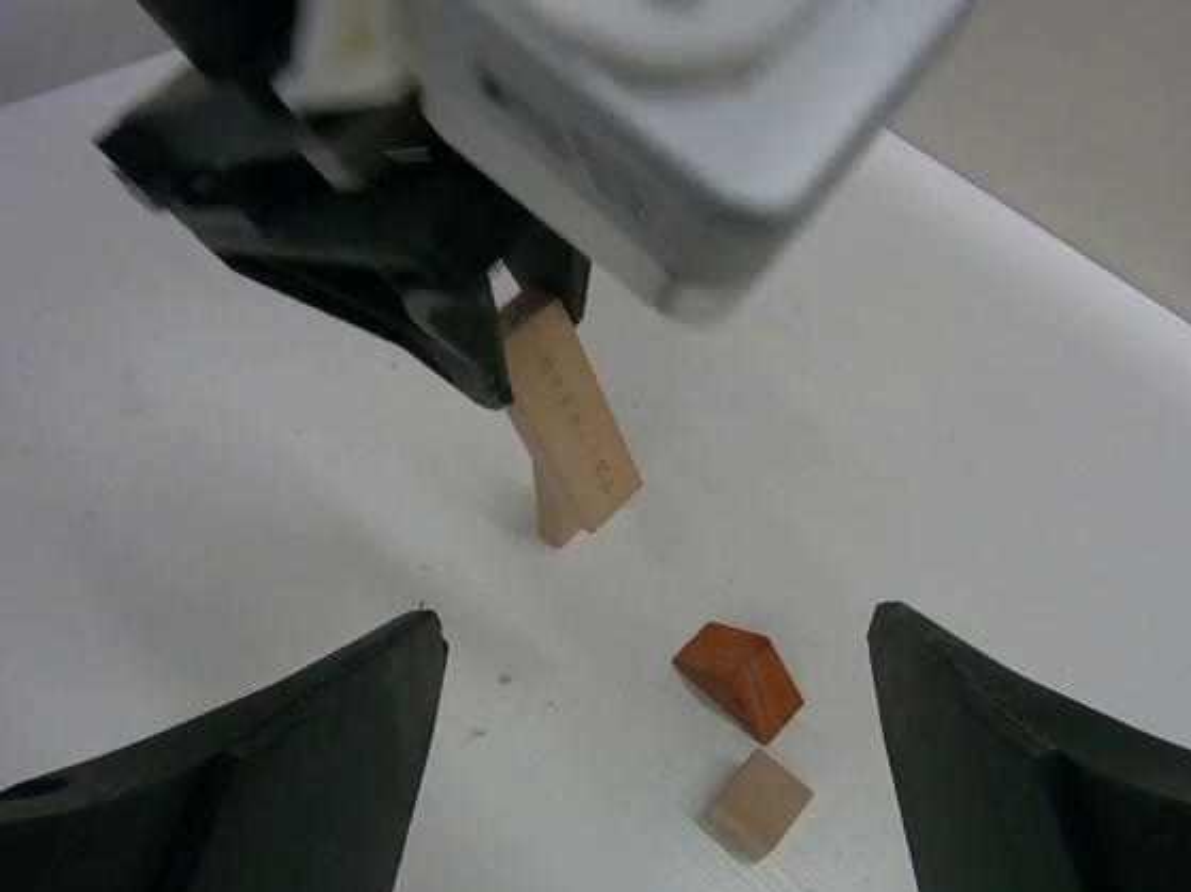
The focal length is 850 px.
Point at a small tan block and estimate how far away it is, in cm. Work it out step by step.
Position in the image: (759, 803)
Edges: (731, 839), (786, 771)
Size in pixels = sqrt((786 - 731)^2 + (839 - 771)^2) = 87 px
True size ≈ 3.6 cm
Distance from the camera = focal length * true size / size in pixels = 850 * 3.6 / 87 = 35.2 cm
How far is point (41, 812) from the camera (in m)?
0.065
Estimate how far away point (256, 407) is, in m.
0.447
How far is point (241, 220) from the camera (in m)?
0.157
